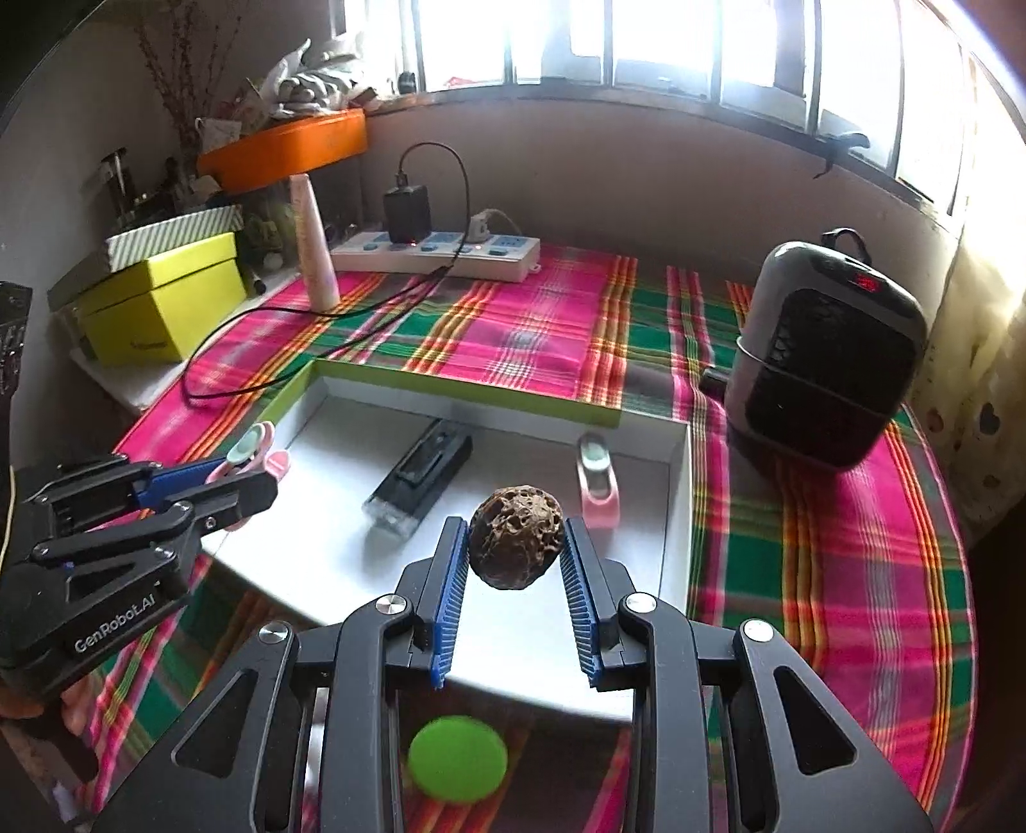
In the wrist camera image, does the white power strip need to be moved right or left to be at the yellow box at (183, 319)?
left
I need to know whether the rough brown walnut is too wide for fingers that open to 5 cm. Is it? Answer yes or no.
No
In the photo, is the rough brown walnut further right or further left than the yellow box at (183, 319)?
right
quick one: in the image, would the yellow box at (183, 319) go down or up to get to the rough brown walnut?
down
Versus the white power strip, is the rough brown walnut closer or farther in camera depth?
closer
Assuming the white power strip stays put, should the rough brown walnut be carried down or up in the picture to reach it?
up
